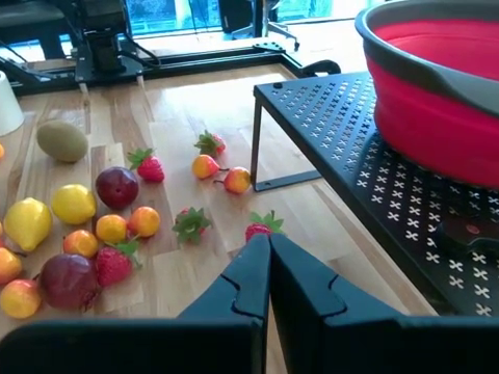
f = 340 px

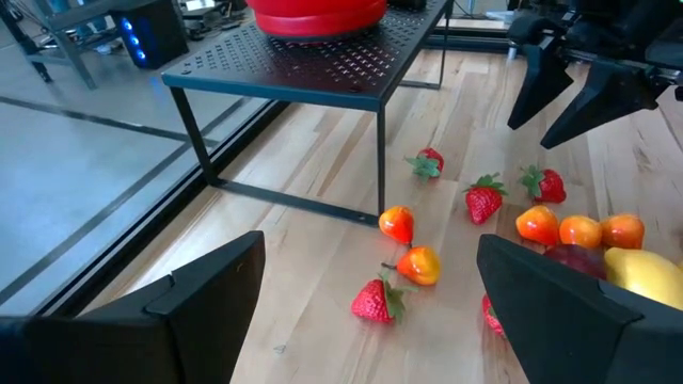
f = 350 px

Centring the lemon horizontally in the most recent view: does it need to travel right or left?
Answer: left
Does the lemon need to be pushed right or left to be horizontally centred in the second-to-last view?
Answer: right
